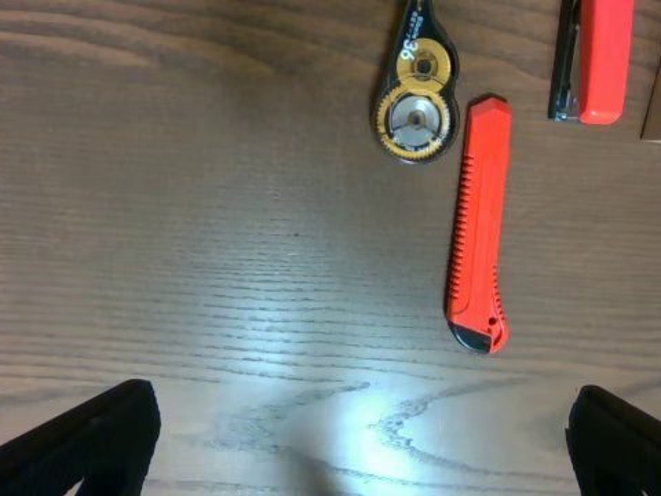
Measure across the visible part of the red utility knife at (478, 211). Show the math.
True span ≈ 14.6 cm
Opposite edges: (476, 351), (481, 101)
Span in the image = √((481 − 476)² + (351 − 101)²) = 250 px
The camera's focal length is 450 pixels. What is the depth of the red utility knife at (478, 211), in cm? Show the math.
Depth = focal length × true span ÷ span in the image = 450 × 14.6 ÷ 250 = 26.3 cm
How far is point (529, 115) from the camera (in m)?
0.259
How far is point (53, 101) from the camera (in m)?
0.231
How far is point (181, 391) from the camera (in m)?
0.272
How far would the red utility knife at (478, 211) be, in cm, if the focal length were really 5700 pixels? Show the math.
Depth = focal length × true span ÷ span in the image = 5700 × 14.6 ÷ 250 = 332.9 cm
